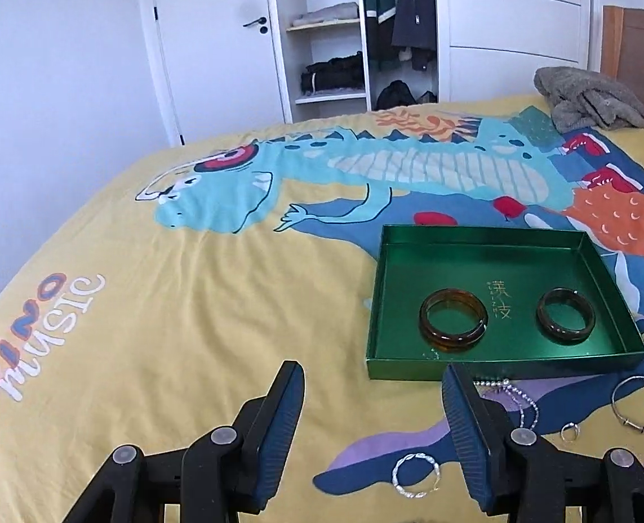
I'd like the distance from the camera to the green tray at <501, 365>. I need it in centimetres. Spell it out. Twenty-seven centimetres.
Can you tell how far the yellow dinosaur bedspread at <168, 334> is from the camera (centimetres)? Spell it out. Forty-one centimetres.
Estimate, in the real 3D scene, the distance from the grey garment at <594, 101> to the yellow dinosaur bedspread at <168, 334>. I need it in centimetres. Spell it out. Ninety-nine centimetres.
